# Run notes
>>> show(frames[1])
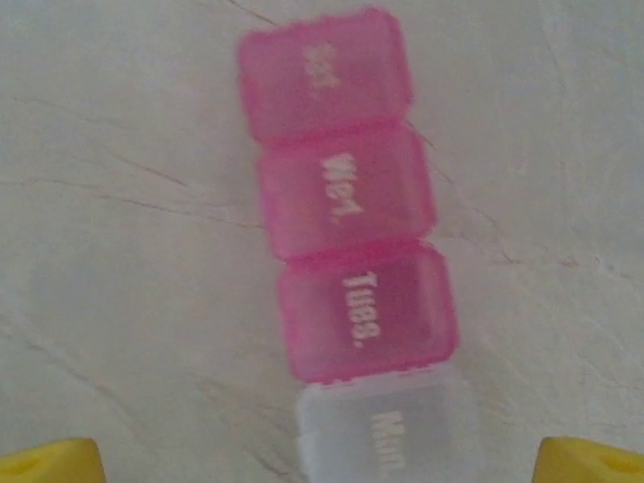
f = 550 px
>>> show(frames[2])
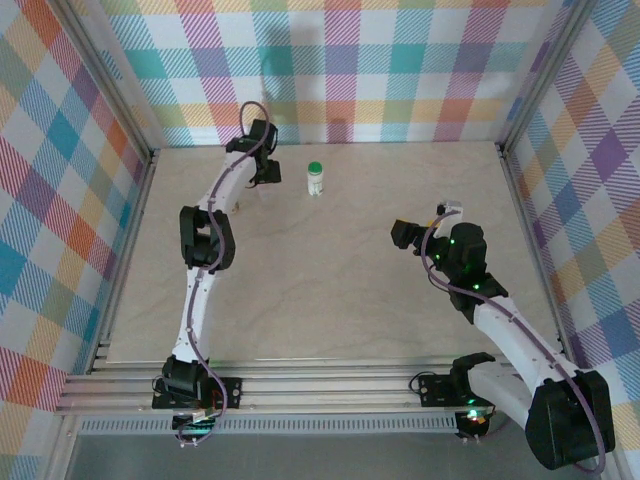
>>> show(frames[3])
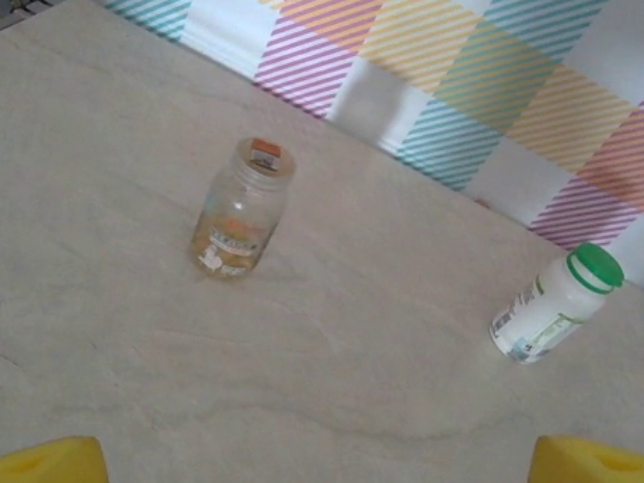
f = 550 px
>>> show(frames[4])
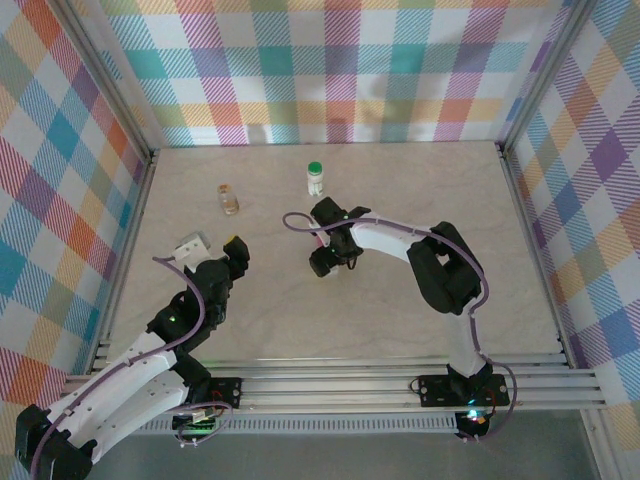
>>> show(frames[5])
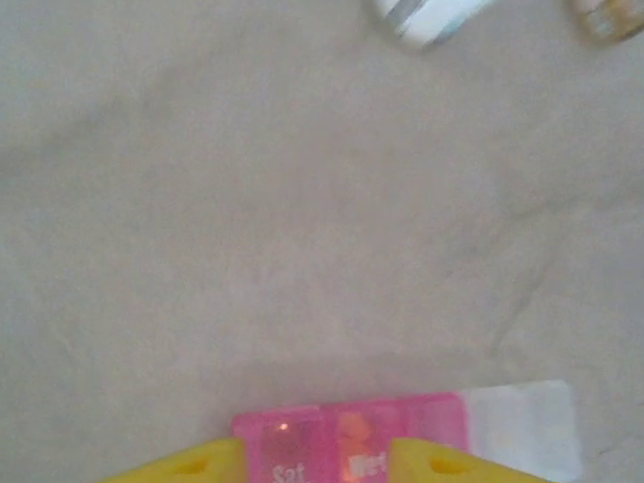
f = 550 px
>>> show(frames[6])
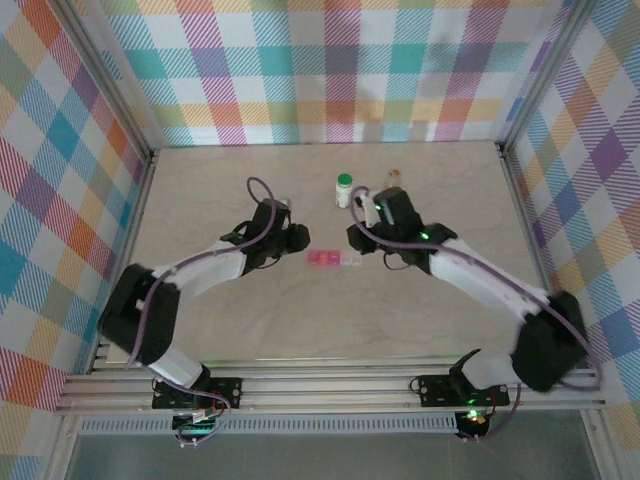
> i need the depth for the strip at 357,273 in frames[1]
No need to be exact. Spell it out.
Thirteen centimetres.
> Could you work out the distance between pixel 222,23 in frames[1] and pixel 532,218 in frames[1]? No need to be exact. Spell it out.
Ten centimetres.
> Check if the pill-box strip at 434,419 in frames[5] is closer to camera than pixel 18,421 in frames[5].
No.
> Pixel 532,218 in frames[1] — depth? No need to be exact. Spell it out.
Fifteen centimetres.
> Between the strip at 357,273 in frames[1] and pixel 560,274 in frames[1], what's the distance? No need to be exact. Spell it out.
Six centimetres.
